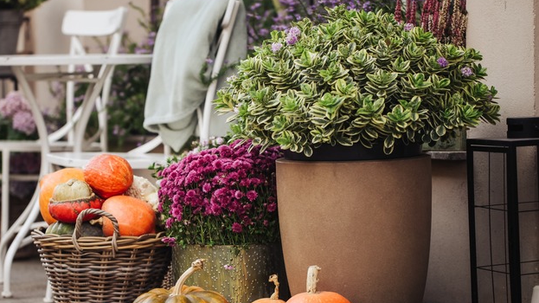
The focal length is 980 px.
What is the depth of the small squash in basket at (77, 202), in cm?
366.4
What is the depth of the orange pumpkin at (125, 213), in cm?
363.3
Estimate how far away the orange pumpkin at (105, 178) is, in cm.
374.2
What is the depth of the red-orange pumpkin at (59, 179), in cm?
388.5
